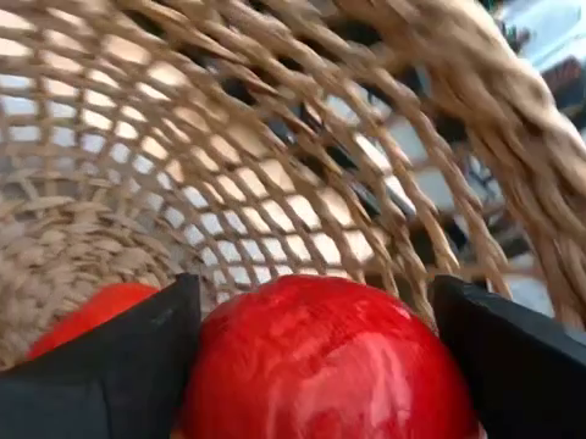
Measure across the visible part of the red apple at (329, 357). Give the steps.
Actual span ≈ 5.8 cm
Edges: (198, 357), (449, 357)
Apparent span = 449 - 198 = 251 px
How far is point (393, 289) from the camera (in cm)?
21.1
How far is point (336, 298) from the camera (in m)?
0.09
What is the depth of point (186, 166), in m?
0.27
